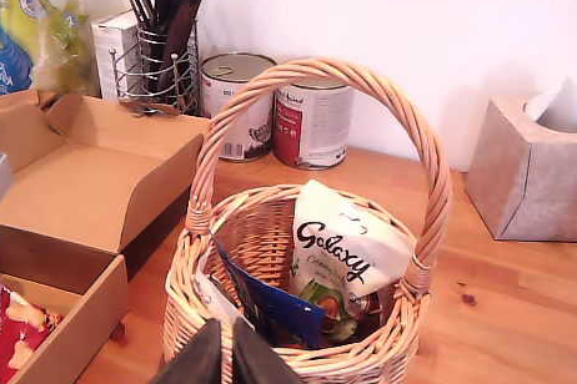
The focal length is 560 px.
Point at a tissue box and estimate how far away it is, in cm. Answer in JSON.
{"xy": [535, 165], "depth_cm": 58.8}
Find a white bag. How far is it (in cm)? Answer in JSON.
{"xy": [341, 252], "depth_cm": 43.8}
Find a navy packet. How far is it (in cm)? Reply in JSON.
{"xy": [266, 302], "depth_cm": 35.7}
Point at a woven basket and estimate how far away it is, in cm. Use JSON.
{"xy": [310, 327], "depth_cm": 33.6}
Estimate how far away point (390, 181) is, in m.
0.744
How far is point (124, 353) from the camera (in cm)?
50.2
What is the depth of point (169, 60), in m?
0.770
